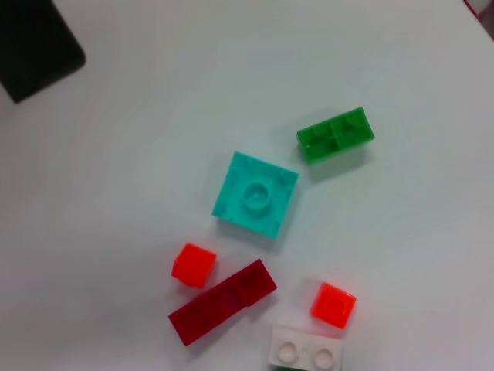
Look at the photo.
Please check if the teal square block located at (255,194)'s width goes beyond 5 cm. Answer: no
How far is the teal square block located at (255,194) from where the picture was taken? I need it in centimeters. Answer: 22.0 cm
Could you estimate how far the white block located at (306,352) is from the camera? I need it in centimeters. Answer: 20.9 cm
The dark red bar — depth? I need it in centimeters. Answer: 21.3 cm
